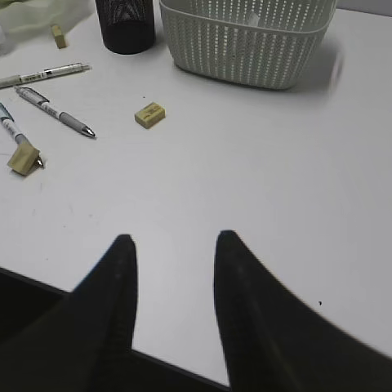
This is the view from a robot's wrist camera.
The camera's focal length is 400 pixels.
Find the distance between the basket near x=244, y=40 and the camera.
The camera is 45.1 cm from the basket near x=244, y=40.
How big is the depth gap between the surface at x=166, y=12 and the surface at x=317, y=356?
That's about 40.0 cm.
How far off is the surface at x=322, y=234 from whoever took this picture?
I'd estimate 38.4 cm.
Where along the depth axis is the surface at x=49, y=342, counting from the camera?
The camera is 6.8 cm from the surface at x=49, y=342.
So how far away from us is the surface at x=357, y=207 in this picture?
I'd say 40.3 cm.
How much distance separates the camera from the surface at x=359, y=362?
Around 6.3 cm.
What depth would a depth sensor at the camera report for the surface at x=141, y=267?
Estimated at 36.4 cm.
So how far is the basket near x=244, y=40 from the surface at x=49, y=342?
Around 44.0 cm, point to point.
